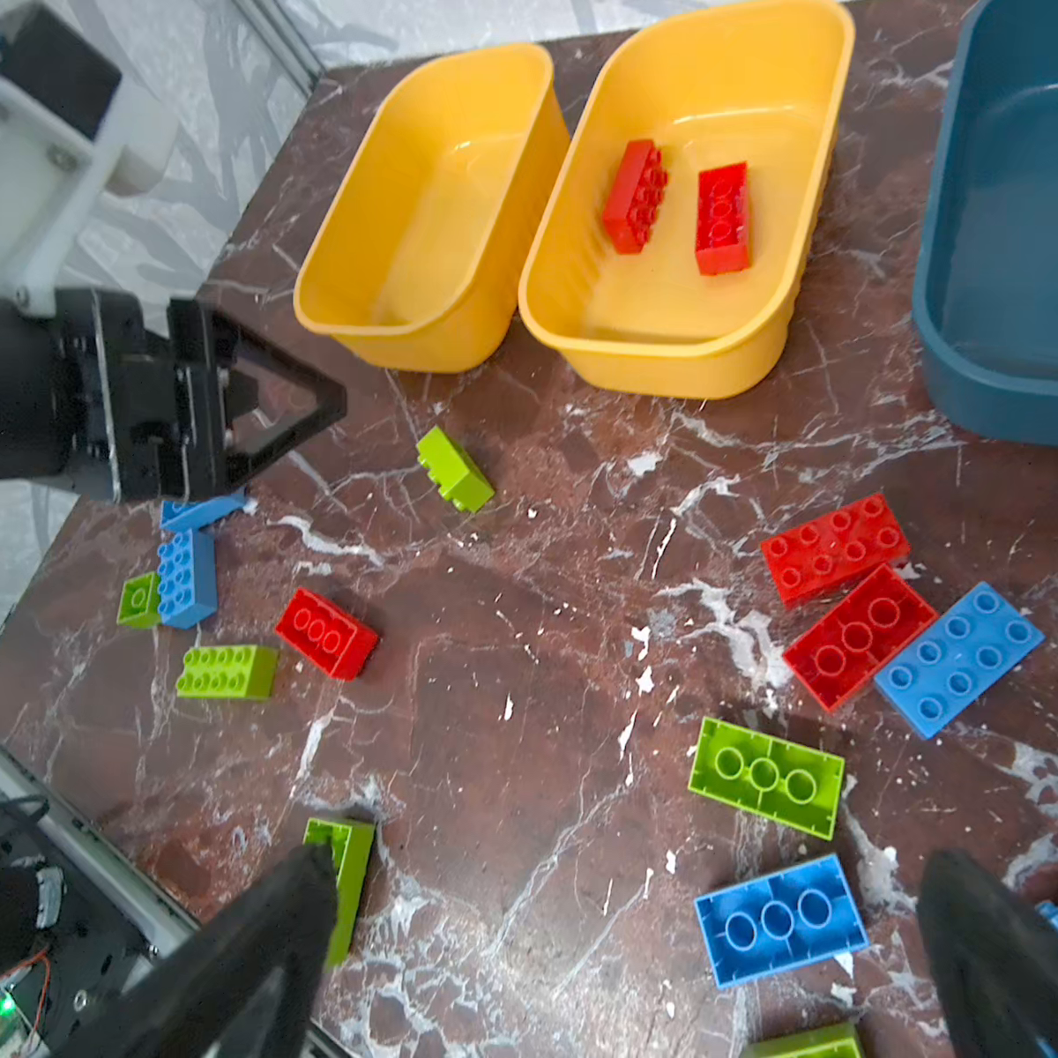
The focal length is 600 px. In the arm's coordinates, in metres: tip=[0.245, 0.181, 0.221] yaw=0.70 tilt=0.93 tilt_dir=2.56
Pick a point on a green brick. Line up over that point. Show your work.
Green brick: pixel (772, 777)
Going straight down, the gripper lands at: (773, 830)
Gap right in the picture ≈ 0.003 m
Gap up in the picture ≈ 0.021 m
Picture right, in the arm's axes = (cos(yaw), sin(yaw)) = (cos(0.70), sin(0.70)) = (0.765, 0.644)
Picture up, in the arm's axes = (-sin(yaw), cos(yaw)) = (-0.644, 0.765)
Move = gap right * picture right + gap up * picture up = 0.003 * (0.765, 0.644) + 0.021 * (-0.644, 0.765) = (-0.011, 0.018) m
New position = tip + move = (0.245, 0.181) + (-0.011, 0.018) = (0.234, 0.199) m
Distance to move = sqrt((-0.011)^2 + 0.018^2) = 0.021 m
Lined up to begin with (within 0.02 m)? 0.021 >= 0.02, so no
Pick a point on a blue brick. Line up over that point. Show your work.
Blue brick: pixel (784, 920)
Going straight down, the gripper lands at: (773, 830)
Gap right in the picture ≈ 0.003 m
Gap up in the picture ≈ -0.032 m
Picture right, in the arm's axes = (cos(yaw), sin(yaw)) = (cos(0.70), sin(0.70)) = (0.765, 0.644)
Picture up, in the arm's axes = (-sin(yaw), cos(yaw)) = (-0.644, 0.765)
Move = gap right * picture right + gap up * picture up = 0.003 * (0.765, 0.644) + (-0.032) * (-0.644, 0.765) = (0.023, -0.023) m
New position = tip + move = (0.245, 0.181) + (0.023, -0.023) = (0.268, 0.158) m
Distance to move = sqrt(0.023^2 + (-0.023)^2) = 0.033 m
Lined up to begin with (within 0.02 m)? 0.033 >= 0.02, so no
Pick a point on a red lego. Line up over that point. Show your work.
Red lego: pixel (883, 614)
Going straight down, the gripper lands at: (773, 830)
Gap right in the picture ≈ 0.062 m
Gap up in the picture ≈ 0.086 m
Picture right, in the arm's axes = (cos(yaw), sin(yaw)) = (cos(0.70), sin(0.70)) = (0.765, 0.644)
Picture up, in the arm's axes = (-sin(yaw), cos(yaw)) = (-0.644, 0.765)
Move = gap right * picture right + gap up * picture up = 0.062 * (0.765, 0.644) + 0.086 * (-0.644, 0.765) = (-0.008, 0.106) m
New position = tip + move = (0.245, 0.181) + (-0.008, 0.106) = (0.237, 0.287) m
Distance to move = sqrt((-0.008)^2 + 0.106^2) = 0.106 m
Lined up to begin with (within 0.02 m)? 0.106 >= 0.02, so no
